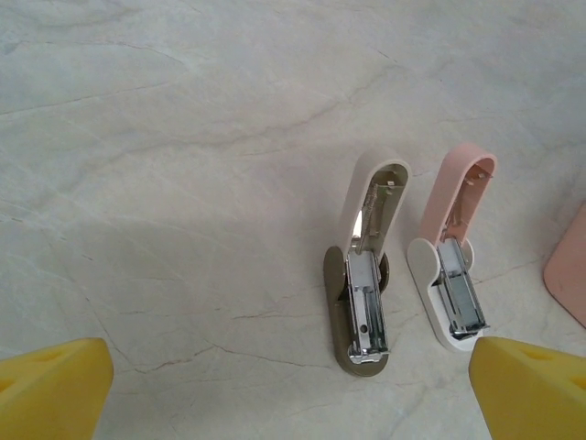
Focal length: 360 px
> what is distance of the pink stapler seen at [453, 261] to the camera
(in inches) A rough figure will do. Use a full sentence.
The pink stapler seen at [453, 261] lies at roughly 8 in from the camera.
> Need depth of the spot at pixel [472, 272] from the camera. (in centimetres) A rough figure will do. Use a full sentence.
The spot at pixel [472, 272] sits 23 cm from the camera.
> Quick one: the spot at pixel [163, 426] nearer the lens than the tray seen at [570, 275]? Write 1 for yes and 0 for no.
1
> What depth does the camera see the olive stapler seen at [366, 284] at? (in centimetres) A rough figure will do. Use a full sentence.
The camera is separated from the olive stapler seen at [366, 284] by 18 cm.
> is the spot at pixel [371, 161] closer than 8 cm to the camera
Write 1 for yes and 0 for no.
0
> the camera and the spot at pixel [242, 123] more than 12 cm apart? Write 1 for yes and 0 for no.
1
